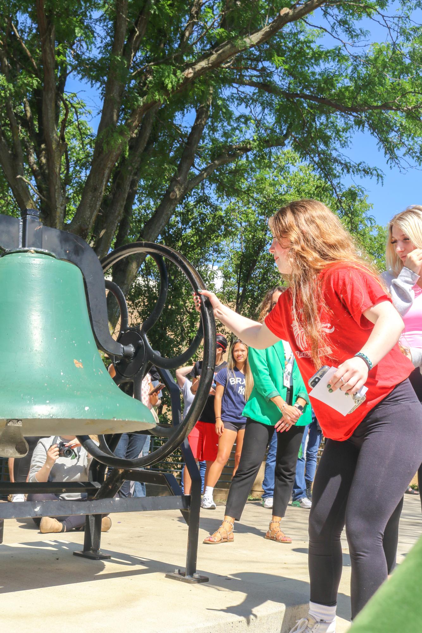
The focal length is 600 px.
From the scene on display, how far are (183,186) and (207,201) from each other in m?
4.11

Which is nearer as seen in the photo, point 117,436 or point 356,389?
point 356,389

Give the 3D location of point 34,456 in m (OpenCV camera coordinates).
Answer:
(-1.49, 1.18, 5.03)

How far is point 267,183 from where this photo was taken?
17.8m

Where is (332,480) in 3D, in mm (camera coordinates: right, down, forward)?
(464, 625, 2281)

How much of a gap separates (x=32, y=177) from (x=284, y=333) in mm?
9184

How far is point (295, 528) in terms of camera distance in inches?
216

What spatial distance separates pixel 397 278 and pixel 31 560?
2.56m

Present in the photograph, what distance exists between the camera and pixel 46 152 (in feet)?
31.1

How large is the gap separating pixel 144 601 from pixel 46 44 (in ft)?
23.8

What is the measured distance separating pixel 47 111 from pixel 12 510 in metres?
7.01

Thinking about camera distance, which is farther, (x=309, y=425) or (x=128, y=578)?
(x=309, y=425)

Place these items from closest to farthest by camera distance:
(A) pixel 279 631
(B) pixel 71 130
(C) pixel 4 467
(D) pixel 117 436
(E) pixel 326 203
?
(A) pixel 279 631 < (D) pixel 117 436 < (C) pixel 4 467 < (E) pixel 326 203 < (B) pixel 71 130

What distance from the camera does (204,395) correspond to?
2965 mm

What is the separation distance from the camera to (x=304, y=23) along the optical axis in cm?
1089

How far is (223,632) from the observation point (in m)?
2.44

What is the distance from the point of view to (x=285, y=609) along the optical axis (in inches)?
108

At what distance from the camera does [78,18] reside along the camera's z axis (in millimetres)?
8039

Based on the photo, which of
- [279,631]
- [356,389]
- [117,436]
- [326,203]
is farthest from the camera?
[326,203]

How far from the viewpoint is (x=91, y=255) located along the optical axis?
269cm

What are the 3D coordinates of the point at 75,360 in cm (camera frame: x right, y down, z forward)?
(-49, 16, 215)

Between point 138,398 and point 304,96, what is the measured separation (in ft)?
27.0

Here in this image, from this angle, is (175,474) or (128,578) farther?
(175,474)
